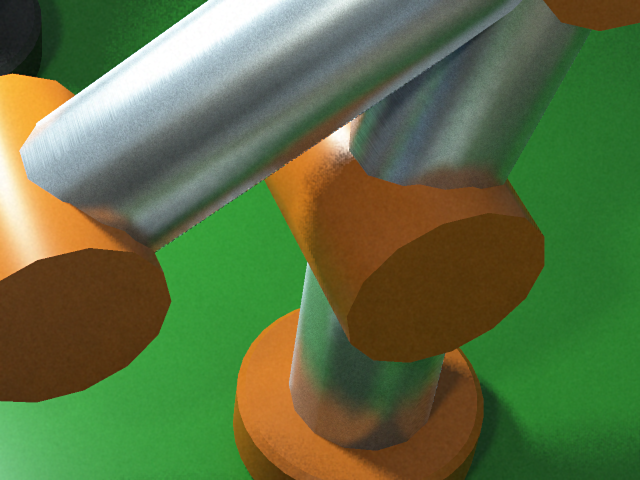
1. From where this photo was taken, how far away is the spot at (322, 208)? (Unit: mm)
830
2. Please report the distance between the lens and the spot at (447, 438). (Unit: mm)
953
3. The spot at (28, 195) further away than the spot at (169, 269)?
Nope
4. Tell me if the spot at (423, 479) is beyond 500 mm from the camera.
Yep
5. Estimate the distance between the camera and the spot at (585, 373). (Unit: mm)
1034
